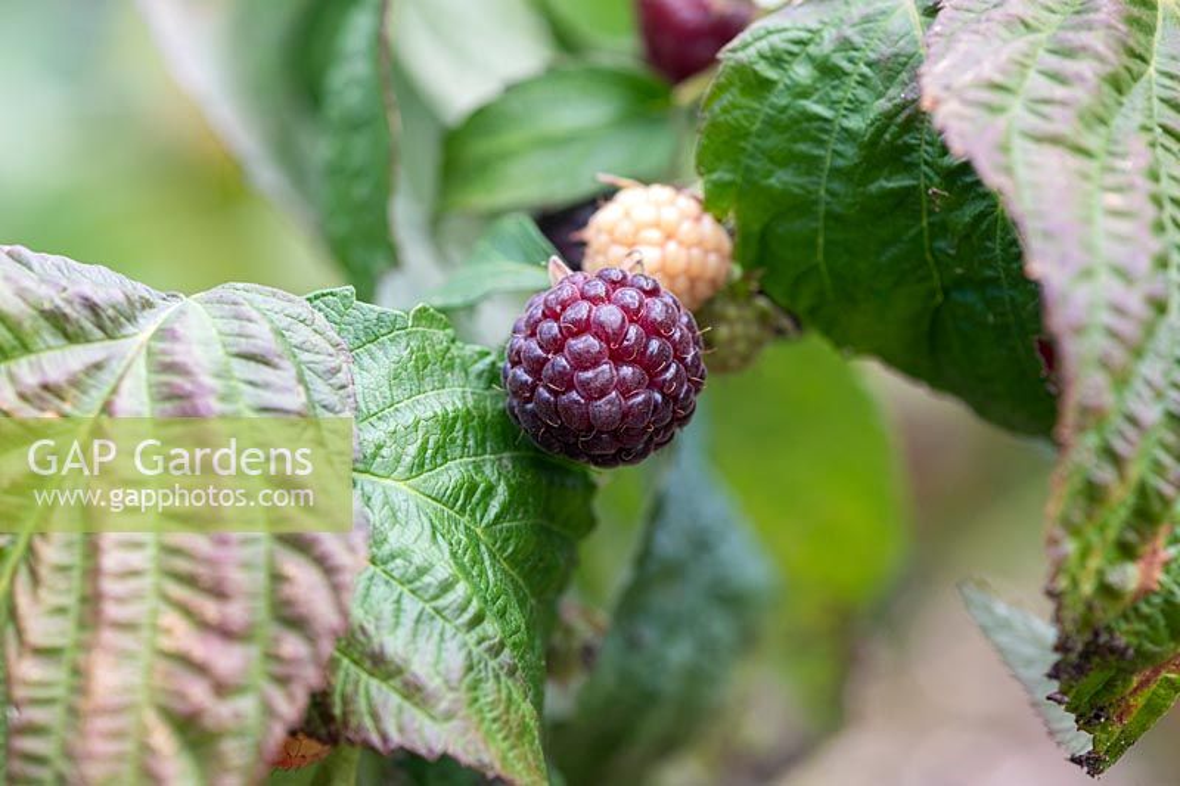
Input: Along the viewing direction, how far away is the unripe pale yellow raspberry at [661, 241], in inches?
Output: about 7.3 inches
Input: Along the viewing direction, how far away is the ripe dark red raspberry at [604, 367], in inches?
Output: about 6.6 inches
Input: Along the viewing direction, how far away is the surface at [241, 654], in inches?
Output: about 5.7 inches
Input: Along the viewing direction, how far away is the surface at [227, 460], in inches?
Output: about 5.9 inches
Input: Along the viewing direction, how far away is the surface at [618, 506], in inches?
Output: about 10.4 inches
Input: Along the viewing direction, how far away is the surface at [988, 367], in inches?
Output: about 7.3 inches
